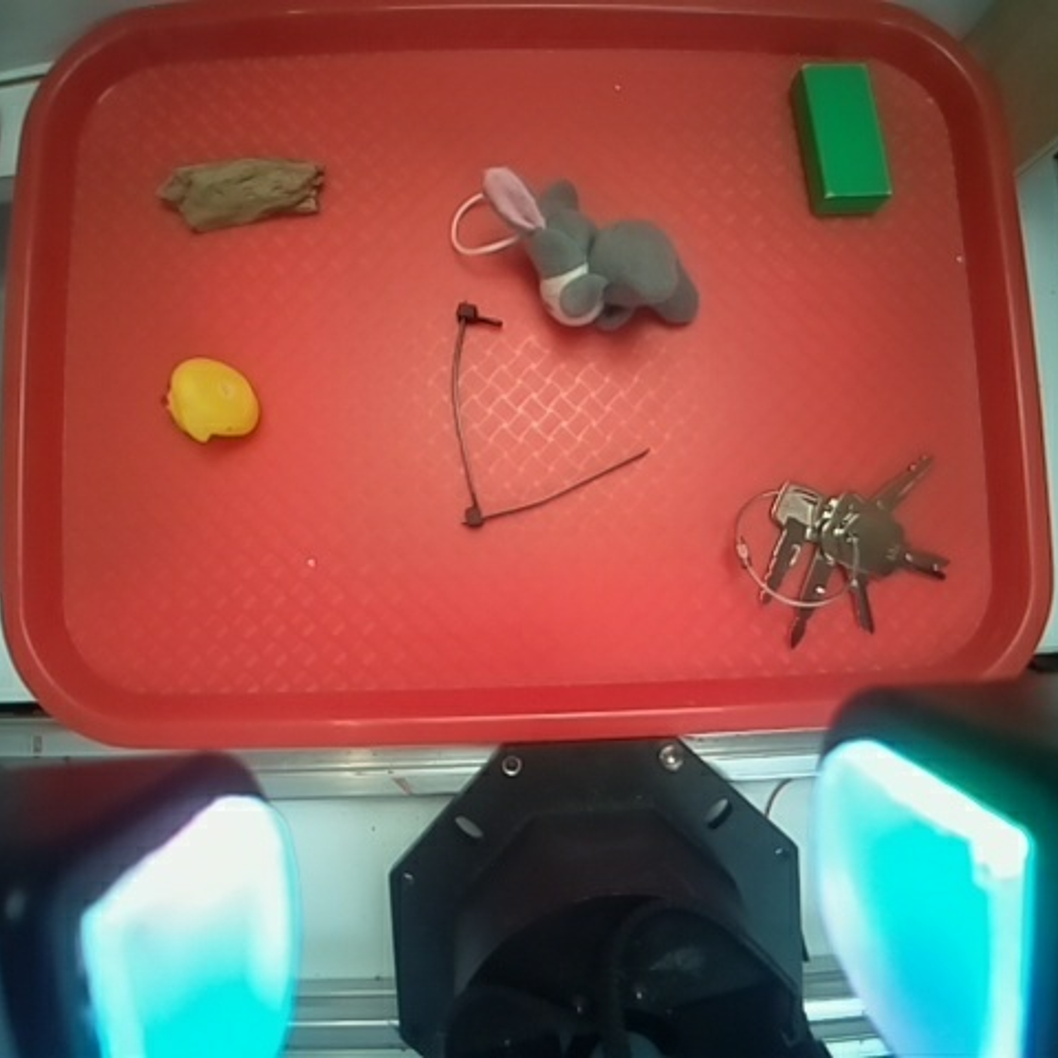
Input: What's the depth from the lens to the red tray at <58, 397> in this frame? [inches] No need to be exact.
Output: About 11in.
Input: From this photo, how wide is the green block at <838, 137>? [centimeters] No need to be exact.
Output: About 4cm.
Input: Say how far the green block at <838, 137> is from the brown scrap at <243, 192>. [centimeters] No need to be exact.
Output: About 25cm.
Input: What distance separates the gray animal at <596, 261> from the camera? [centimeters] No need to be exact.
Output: About 26cm.
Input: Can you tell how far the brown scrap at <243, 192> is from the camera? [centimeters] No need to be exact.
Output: About 29cm.
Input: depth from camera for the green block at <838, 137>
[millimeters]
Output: About 297mm.
